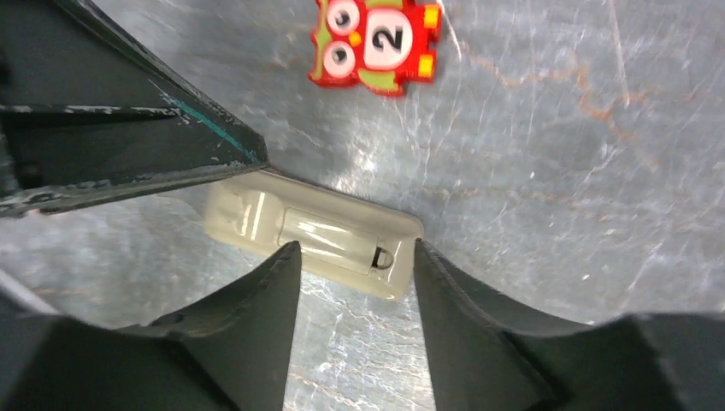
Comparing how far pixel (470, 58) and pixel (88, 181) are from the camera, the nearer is pixel (88, 181).
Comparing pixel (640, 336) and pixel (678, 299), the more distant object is pixel (678, 299).
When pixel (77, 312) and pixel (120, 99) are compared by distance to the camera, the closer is pixel (120, 99).
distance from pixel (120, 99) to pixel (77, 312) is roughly twenty-four centimetres
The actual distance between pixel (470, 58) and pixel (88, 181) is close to nineteen centimetres.
